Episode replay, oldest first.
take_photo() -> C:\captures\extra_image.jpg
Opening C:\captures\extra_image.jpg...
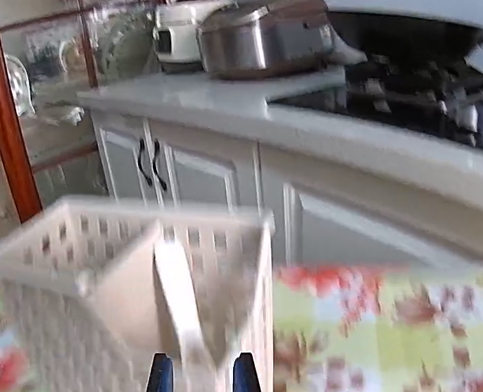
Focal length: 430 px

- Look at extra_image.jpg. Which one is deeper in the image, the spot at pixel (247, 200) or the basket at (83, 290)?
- The spot at pixel (247, 200).
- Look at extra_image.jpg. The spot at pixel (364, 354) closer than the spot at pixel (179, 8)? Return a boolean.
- True
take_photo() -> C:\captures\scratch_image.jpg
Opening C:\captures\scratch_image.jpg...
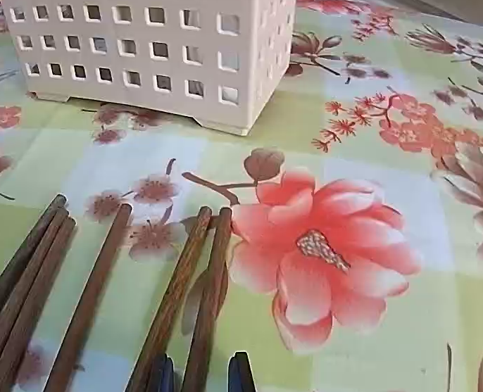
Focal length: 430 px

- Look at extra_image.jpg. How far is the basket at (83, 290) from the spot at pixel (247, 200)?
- Around 0.634 m.
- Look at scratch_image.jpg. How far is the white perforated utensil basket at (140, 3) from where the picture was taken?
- Around 0.176 m.
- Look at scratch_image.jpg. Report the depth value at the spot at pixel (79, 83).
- Around 0.222 m.
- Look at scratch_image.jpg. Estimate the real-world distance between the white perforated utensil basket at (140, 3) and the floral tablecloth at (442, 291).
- Around 0.173 m.
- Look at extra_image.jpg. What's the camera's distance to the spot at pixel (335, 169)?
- Around 0.610 m.
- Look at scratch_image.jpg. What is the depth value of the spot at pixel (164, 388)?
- Around 0.098 m.
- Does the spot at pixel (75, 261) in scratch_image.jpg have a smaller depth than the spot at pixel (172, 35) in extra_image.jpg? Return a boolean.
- True
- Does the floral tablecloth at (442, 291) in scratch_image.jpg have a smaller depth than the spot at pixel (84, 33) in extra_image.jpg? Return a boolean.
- True
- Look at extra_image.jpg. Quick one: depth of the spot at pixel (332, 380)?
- Around 0.303 m.
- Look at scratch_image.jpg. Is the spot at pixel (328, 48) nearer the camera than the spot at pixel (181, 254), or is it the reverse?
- The spot at pixel (181, 254).
